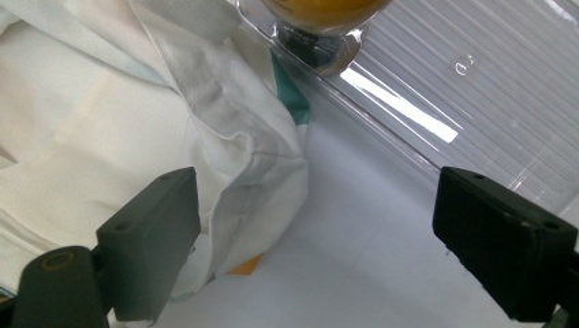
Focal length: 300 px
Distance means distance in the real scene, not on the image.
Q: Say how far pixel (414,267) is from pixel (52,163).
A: around 30.2 centimeters
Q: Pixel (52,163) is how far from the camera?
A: around 23.7 centimeters
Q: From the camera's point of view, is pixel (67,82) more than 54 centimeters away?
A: no
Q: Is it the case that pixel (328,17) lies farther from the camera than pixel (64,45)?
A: no
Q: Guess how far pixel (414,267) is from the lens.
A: around 23.5 centimeters
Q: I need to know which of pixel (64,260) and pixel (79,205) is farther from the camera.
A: pixel (79,205)
